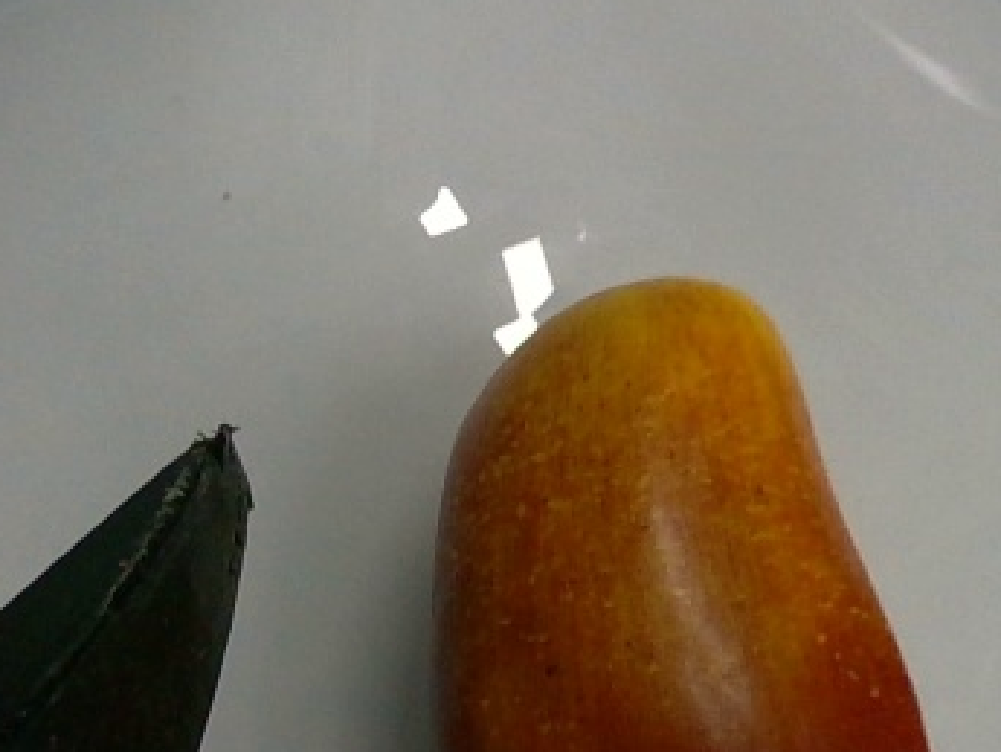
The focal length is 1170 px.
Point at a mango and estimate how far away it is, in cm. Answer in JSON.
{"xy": [677, 686], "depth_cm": 13.1}
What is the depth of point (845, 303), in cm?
23.8
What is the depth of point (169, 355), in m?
0.206
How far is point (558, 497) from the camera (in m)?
0.147
